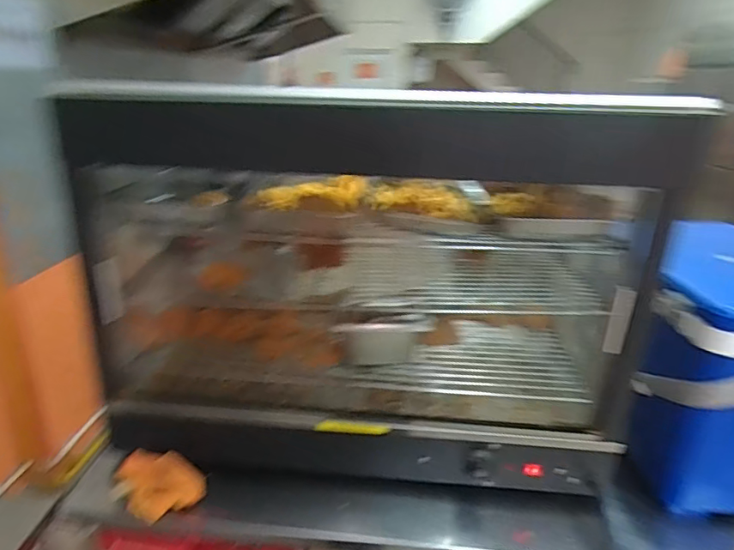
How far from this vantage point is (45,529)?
2.707ft

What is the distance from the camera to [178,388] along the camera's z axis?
3.184 feet

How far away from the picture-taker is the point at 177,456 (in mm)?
886

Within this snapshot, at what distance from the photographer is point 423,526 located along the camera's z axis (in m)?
0.941

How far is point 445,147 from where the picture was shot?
126.0cm

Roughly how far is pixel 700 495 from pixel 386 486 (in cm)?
52.7

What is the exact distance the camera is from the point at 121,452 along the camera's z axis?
94.2 cm

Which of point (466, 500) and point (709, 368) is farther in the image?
point (466, 500)

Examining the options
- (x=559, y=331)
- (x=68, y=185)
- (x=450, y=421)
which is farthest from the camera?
(x=559, y=331)

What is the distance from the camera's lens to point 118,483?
0.891 m

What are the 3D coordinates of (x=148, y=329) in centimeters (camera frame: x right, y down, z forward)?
(-45.0, 11.1, 100.8)

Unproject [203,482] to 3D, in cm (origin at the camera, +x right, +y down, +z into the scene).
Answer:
(-28.8, 36.3, 87.1)

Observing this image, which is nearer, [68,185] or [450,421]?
[68,185]

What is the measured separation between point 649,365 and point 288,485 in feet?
2.184

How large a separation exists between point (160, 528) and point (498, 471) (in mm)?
610

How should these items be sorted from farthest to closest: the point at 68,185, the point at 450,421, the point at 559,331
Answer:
the point at 559,331, the point at 450,421, the point at 68,185

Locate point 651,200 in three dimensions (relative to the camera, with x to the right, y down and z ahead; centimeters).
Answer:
(41.2, -10.9, 76.7)

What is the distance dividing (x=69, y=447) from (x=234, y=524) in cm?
147.1

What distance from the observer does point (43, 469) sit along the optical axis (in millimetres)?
1925

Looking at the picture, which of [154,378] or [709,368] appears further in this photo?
[154,378]

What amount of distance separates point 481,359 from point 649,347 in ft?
1.074

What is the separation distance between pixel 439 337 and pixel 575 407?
0.263m

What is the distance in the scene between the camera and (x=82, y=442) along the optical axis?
2045 mm
